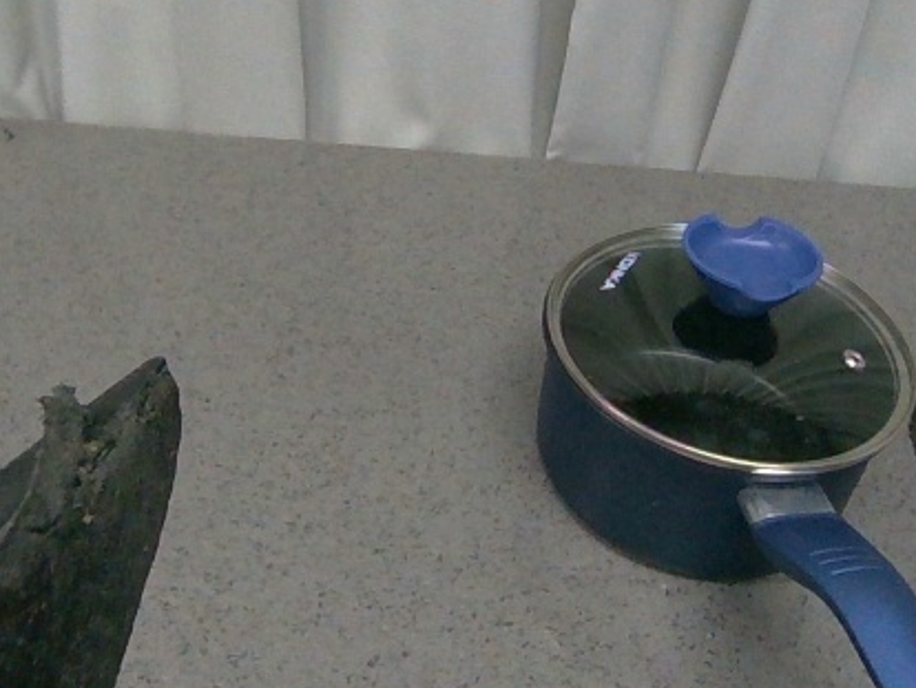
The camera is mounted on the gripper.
Question: From the fingertips, how would one move along the gripper's axes to arrive at the pot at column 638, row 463?
(A) left: 66 mm / up: 205 mm / forward: 194 mm
(B) right: 66 mm / down: 205 mm / forward: 194 mm
(C) right: 66 mm / up: 205 mm / forward: 194 mm
(D) left: 66 mm / down: 205 mm / forward: 194 mm
Answer: (B)

